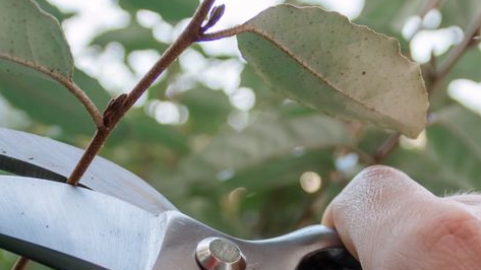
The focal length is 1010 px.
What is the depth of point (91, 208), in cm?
22.9
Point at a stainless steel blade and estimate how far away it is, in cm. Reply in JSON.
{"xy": [107, 240], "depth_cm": 22.4}
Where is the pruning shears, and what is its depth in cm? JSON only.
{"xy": [162, 265], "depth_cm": 22.9}
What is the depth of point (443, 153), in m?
0.35
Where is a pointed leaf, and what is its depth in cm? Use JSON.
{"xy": [335, 66], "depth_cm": 22.4}
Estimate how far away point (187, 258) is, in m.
0.24
